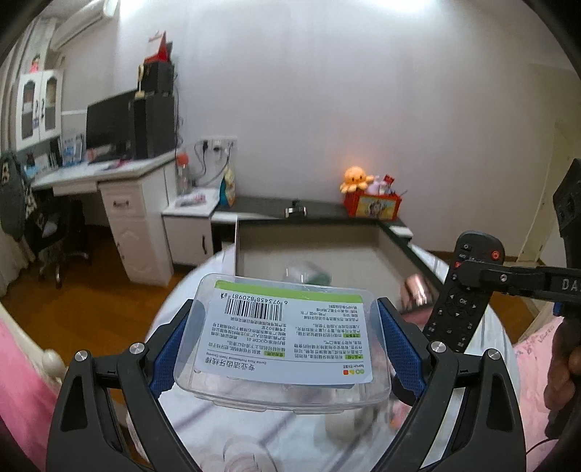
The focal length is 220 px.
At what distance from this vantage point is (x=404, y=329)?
79 mm

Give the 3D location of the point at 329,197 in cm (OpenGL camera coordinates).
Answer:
(29.9, 27.8, -147.6)

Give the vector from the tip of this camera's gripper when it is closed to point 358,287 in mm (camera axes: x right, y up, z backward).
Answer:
(112, -40, -195)

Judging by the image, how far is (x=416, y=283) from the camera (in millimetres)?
278

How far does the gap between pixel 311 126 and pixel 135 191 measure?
1.06 metres

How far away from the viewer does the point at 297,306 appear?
0.10 metres

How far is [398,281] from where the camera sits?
340mm

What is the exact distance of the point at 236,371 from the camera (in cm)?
7.3

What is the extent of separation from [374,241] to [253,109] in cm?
116.1

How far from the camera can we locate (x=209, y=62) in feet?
3.33

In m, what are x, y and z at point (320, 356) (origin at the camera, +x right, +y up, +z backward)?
(0.014, -0.047, -0.081)

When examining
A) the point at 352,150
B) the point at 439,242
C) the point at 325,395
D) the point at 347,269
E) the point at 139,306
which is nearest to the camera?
the point at 325,395

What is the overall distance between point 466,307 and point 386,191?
1375 millimetres

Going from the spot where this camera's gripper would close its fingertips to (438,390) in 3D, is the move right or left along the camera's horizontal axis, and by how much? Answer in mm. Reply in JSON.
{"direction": "right", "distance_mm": 48}

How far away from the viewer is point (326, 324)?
0.09 metres

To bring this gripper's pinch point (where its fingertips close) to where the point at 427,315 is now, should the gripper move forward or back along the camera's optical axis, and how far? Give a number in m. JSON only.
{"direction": "forward", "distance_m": 0.104}

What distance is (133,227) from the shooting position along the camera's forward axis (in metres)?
0.99

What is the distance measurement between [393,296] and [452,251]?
6.508ft

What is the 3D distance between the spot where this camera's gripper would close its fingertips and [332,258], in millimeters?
270

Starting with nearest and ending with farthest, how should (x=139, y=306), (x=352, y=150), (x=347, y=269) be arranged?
(x=347, y=269) < (x=139, y=306) < (x=352, y=150)

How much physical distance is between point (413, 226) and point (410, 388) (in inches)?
71.20

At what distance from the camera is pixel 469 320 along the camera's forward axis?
11.9cm

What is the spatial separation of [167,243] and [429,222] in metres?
1.92

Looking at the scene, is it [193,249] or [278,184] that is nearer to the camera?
[193,249]

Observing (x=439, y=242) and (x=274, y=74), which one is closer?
(x=274, y=74)

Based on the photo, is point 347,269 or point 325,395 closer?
point 325,395

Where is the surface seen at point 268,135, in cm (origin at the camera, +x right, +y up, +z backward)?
(-10.2, 64.0, -127.8)
